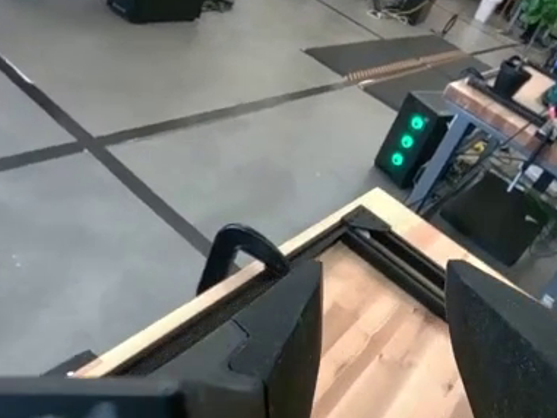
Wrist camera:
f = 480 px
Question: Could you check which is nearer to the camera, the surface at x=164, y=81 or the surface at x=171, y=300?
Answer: the surface at x=171, y=300

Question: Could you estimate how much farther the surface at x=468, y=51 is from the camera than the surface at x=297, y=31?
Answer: 4.0 feet

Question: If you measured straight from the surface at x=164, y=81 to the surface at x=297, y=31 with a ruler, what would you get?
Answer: 5.8 feet

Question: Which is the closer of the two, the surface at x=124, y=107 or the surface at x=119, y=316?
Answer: the surface at x=119, y=316

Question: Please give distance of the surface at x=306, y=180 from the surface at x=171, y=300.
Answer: 3.3 feet

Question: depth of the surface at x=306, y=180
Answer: 7.8 feet

